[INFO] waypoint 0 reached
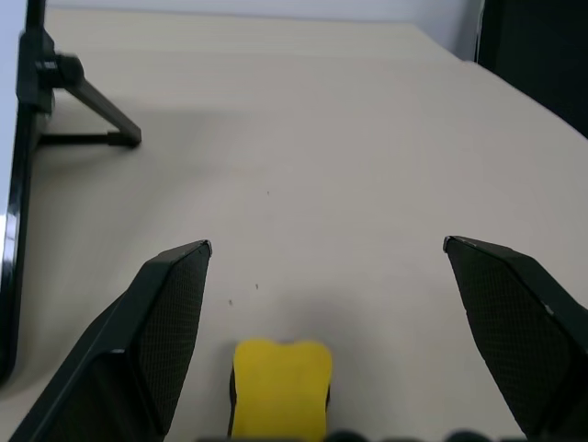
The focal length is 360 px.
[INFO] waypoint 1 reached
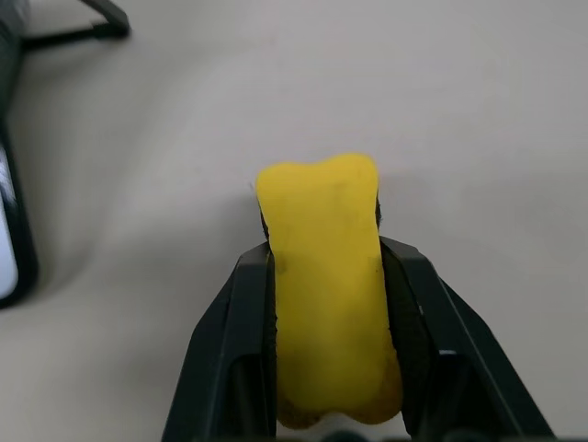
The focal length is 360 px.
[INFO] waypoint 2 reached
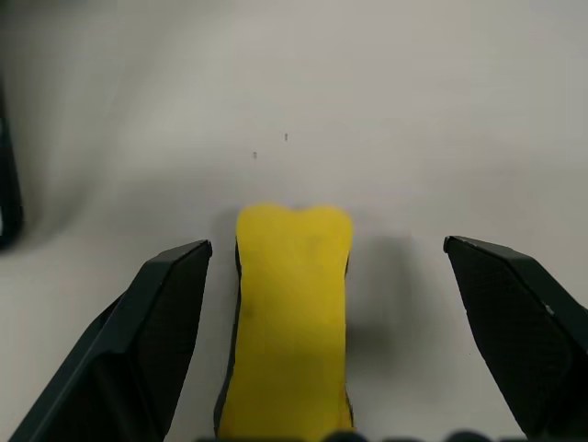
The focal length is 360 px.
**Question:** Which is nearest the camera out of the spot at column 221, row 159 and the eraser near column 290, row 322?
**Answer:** The eraser near column 290, row 322

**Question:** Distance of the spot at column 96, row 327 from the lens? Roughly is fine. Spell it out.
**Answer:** Six centimetres

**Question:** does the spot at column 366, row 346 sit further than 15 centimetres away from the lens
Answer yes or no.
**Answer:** No

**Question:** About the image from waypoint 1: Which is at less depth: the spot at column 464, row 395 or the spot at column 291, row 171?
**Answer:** The spot at column 464, row 395

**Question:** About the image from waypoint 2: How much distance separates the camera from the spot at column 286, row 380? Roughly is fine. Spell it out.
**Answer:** Nine centimetres

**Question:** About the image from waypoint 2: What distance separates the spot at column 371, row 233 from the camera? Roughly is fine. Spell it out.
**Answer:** Twelve centimetres

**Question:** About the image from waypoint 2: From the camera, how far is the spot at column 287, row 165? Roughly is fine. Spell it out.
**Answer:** Thirteen centimetres

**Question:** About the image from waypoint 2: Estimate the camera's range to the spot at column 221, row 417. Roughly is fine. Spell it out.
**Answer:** Eight centimetres

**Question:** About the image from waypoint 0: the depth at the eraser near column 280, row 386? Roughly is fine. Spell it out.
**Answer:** Twelve centimetres

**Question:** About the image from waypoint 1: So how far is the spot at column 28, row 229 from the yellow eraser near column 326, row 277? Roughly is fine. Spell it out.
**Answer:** Ten centimetres

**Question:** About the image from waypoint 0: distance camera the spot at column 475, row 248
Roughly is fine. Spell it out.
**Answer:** Nine centimetres

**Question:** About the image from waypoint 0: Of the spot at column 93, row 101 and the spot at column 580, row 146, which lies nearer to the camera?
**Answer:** The spot at column 93, row 101

